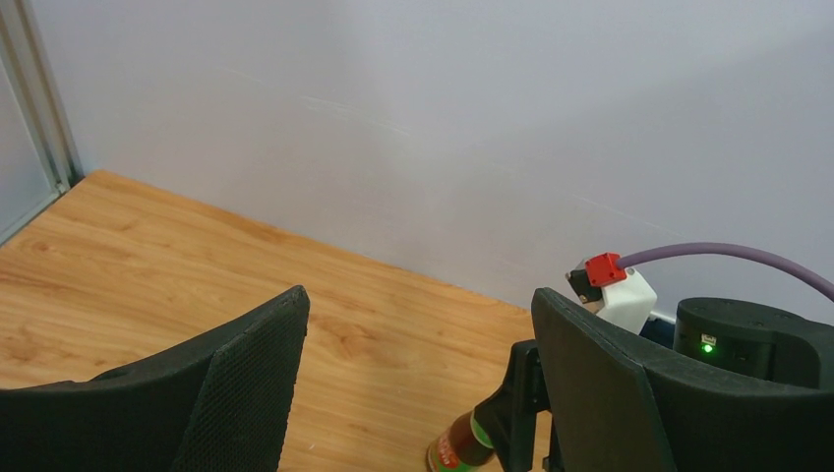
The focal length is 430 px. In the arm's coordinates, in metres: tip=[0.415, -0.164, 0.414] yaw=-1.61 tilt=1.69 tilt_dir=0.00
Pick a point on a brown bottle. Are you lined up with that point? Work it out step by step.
Brown bottle: pixel (460, 445)
Going straight down, the gripper lands: below the picture
Offset right in the picture ≈ 0.140 m
Offset up in the picture ≈ 0.077 m
Picture right, in the arm's axes = (cos(yaw), sin(yaw)) = (cos(-1.61), sin(-1.61)) = (-0.039, -0.999)
Picture up, in the arm's axes = (-sin(yaw), cos(yaw)) = (0.999, -0.039)
Move = offset right × picture right + offset up × picture up = 0.140 × (-0.039, -0.999) + 0.077 × (0.999, -0.039) = (0.071, -0.143) m
Goal = tip + move = (0.415, -0.164) + (0.071, -0.143) = (0.486, -0.307) m
Distance to move = √(0.071² + (-0.143)²) = 0.160 m
Lined up (within 0.02 m)? 0.160 ≥ 0.02, so no
